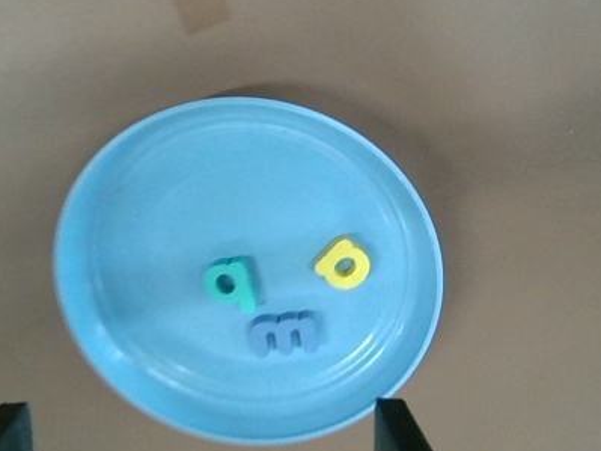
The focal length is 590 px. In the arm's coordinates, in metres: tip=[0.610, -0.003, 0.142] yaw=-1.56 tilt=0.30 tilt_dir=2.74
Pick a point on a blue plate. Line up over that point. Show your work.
Blue plate: at (100, 276)
Spot straight below the gripper: (256, 209)
Error right in the image ≈ -0.085 m
Error up in the image ≈ -0.038 m
Image right, in the arm's axes = (cos(yaw), sin(yaw)) = (cos(-1.56), sin(-1.56)) = (0.011, -1.000)
Image up, in the arm's axes = (-sin(yaw), cos(yaw)) = (1.000, 0.011)
Move = error right × image right + error up × image up = -0.085 × (0.011, -1.000) + (-0.038) × (1.000, 0.011) = (-0.039, 0.085) m
New position = tip + move = (0.610, -0.003) + (-0.039, 0.085) = (0.571, 0.082) m
Length of the move = √((-0.039)² + 0.085²) = 0.094 m
Lined up already (within 0.02 m)? 0.094 ≥ 0.02, so no
